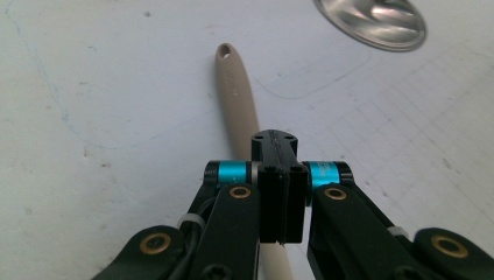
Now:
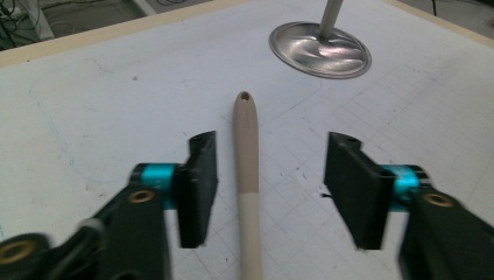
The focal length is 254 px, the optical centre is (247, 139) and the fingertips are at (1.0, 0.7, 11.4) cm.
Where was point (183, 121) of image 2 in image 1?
[208, 80]
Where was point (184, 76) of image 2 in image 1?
[210, 20]
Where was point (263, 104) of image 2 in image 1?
[304, 70]
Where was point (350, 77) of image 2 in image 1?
[402, 51]
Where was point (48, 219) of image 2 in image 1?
[34, 191]
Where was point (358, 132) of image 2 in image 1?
[409, 120]
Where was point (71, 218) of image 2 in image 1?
[65, 192]
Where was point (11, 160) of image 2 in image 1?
out of view
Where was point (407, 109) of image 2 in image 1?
[463, 99]
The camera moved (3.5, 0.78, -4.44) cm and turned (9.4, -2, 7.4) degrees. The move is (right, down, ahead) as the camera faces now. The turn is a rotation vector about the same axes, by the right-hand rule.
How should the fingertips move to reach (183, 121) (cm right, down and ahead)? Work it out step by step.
Same point in image 1: (208, 80)
Lens distortion: small
Without the rotation = (208, 80) rotated by (-9.4, 2, -7.4) degrees = (213, 128)
Shift in x = 213 - 183 = 30 px
Pixels from centre = 213 - 247 = -34 px
Depth = (focal length · move right - pixels from centre · move ahead) / shift = (254 · 3.5 - (-34) · (-4.44)) / 30 = (889 - 150.96) / 30 = 738.04 / 30 = 24.6 cm
Right of the camera = (x - centre x) · depth / focal length = (183 - 247) · 24.6 / 254 = -6.2 cm
Down from the camera = (y - centre y) · depth / focal length = (121 - 139) · 24.6 / 254 = -1.7 cm
From the fingertips = (right, down, depth) - fingertips = (-6.2, -1.7, 24.6) - (1.0, 0.7, 11.4) = (-7.2, -2.4, 13.2) cm
If I closed now, would that point be between the fingertips? no
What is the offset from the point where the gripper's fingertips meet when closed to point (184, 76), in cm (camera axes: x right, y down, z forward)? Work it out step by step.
Same point in image 1: (210, 20)
Lens distortion: small
Without the rotation = (210, 20) rotated by (-9.4, 2, -7.4) degrees = (209, 73)
Shift in x = 209 - 184 = 25 px
Pixels from centre = 209 - 247 = -38 px
Depth = (focal length · move right - pixels from centre · move ahead) / shift = (254 · 3.5 - (-38) · (-4.44)) / 25 = (889 - 168.72) / 25 = 720.28 / 25 = 28.8 cm
Right of the camera = (x - centre x) · depth / focal length = (184 - 247) · 28.8 / 254 = -7.1 cm
Down from the camera = (y - centre y) · depth / focal length = (76 - 139) · 28.8 / 254 = -7.1 cm
From the fingertips = (right, down, depth) - fingertips = (-7.1, -7.1, 28.8) - (1.0, 0.7, 11.4) = (-8.1, -7.8, 17.4) cm
If I closed now, would that point be between the fingertips? no
